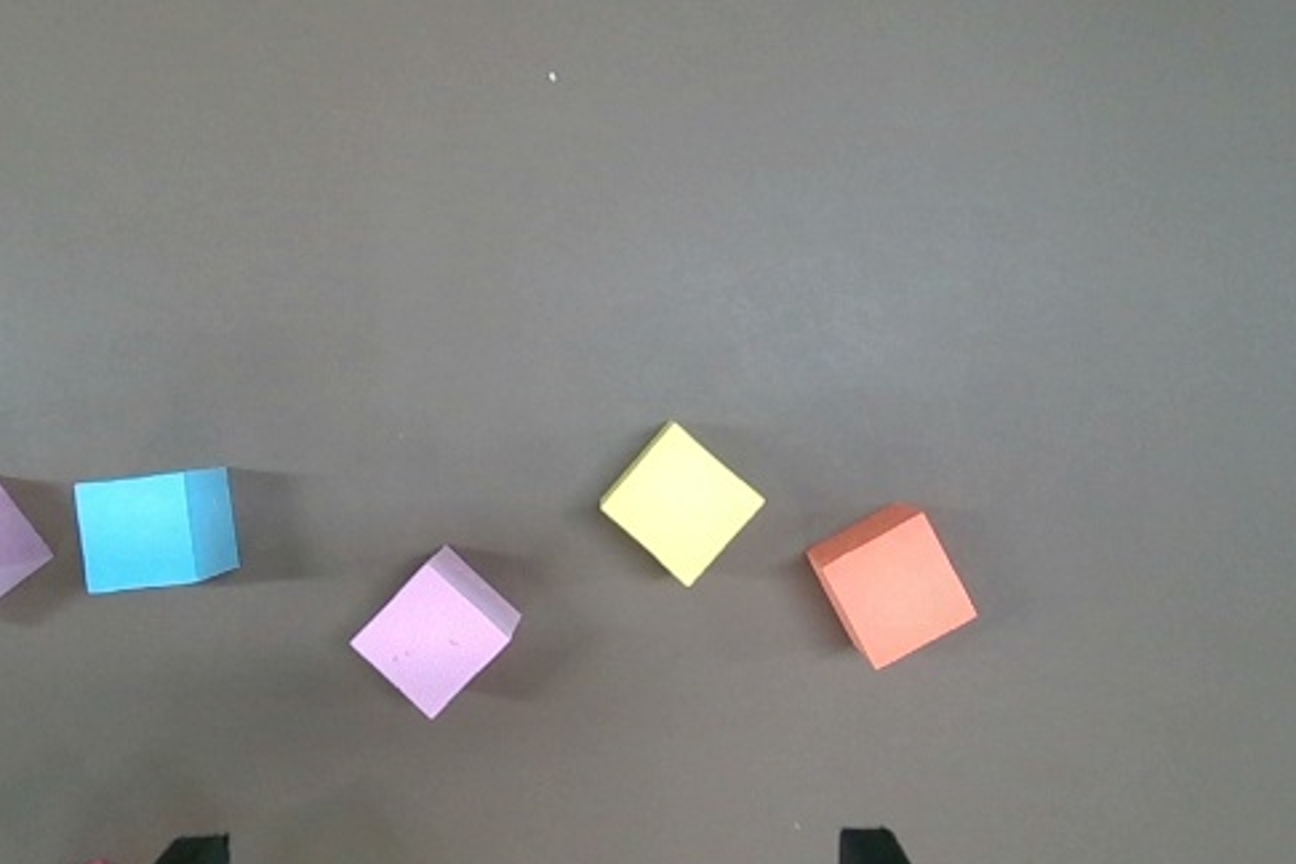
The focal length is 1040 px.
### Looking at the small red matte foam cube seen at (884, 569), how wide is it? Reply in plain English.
Looks like 6.2 cm.

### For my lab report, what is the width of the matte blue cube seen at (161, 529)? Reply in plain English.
I'd put it at 7.9 cm.

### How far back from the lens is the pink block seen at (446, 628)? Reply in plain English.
53.6 cm from the camera.

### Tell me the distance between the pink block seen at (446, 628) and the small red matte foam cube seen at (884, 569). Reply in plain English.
Looks like 22.8 cm.

